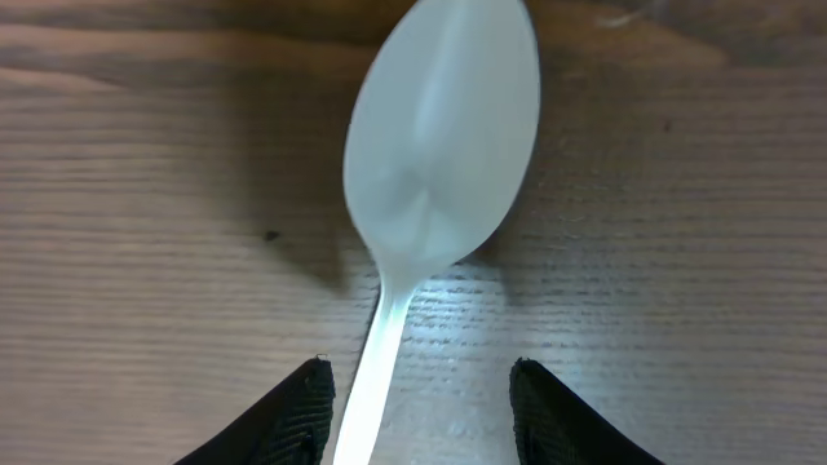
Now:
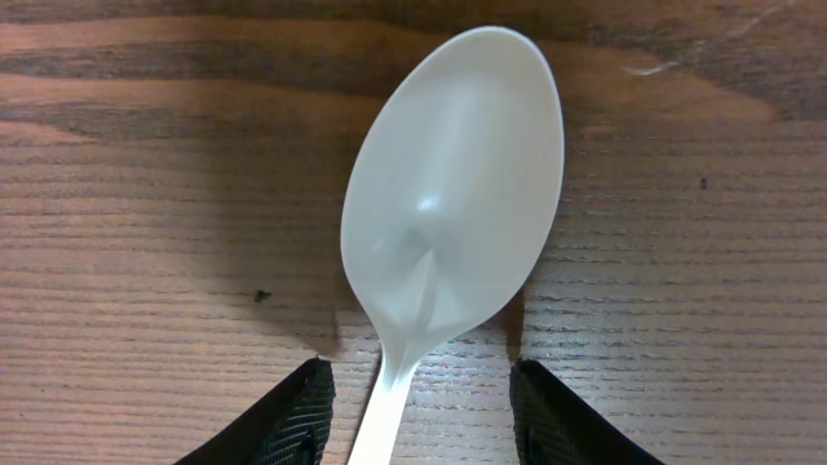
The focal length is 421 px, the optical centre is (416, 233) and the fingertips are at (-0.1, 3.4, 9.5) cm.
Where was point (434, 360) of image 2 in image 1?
[428, 295]
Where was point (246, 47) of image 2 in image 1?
[259, 1]
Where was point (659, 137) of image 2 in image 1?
[627, 83]
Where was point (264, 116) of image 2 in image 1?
[275, 65]
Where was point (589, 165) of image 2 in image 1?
[566, 110]
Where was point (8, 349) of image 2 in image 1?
[41, 290]
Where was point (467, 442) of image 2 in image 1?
[459, 376]
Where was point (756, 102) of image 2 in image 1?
[711, 50]
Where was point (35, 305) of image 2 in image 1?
[66, 247]
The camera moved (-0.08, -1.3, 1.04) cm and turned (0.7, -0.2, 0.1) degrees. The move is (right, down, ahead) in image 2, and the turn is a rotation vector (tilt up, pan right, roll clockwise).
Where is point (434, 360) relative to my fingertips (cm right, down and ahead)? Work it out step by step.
Same point in image 1: (428, 295)
Lens distortion: small
Corrected for the turn = (428, 295) rotated by (-0.7, 0.2, -0.1) degrees = (430, 300)
Parallax in y = 300 − 360 = -60 px
Pixels from centre = 300 − 233 = 67 px
Depth = (focal length × move down − pixels from centre × move ahead) ÷ parallax = (421 × (-1.3) − 67 × 1.04) ÷ (-60) = (-547.3 − 69.68) ÷ (-60) = -616.98 ÷ (-60) = 10.3 cm
Right of the camera = (x − centre x) × depth ÷ focal length = (434 − 416) × 10.3 ÷ 421 = 0.4 cm
Down from the camera = (y − centre y) × depth ÷ focal length = (360 − 233) × 10.3 ÷ 421 = 3.1 cm
Offset = (right, down, depth) − fingertips = (0.4, 3.1, 10.3) − (-0.1, 3.4, 9.5) = (0.5, -0.3, 0.8) cm
Between the fingers? maybe
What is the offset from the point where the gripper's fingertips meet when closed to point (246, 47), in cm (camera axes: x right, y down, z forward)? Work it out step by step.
Same point in image 1: (259, 1)
Lens distortion: small
Corrected for the turn = (259, 1) rotated by (-0.7, 0.2, -0.1) degrees = (261, 8)
Parallax in y = 8 − 47 = -39 px
Pixels from centre = 8 − 233 = -225 px
Depth = (focal length × move down − pixels from centre × move ahead) ÷ parallax = (421 × (-1.3) − (-225) × 1.04) ÷ (-39) = (-547.3 − (-234)) ÷ (-39) = -313.3 ÷ (-39) = 8.0 cm
Right of the camera = (x − centre x) × depth ÷ focal length = (246 − 416) × 8.0 ÷ 421 = -3.2 cm
Down from the camera = (y − centre y) × depth ÷ focal length = (47 − 233) × 8.0 ÷ 421 = -3.5 cm
Offset = (right, down, depth) − fingertips = (-3.2, -3.5, 8.0) − (-0.1, 3.4, 9.5) = (-3.1, -6.9, -1.5) cm
Between the fingers? no
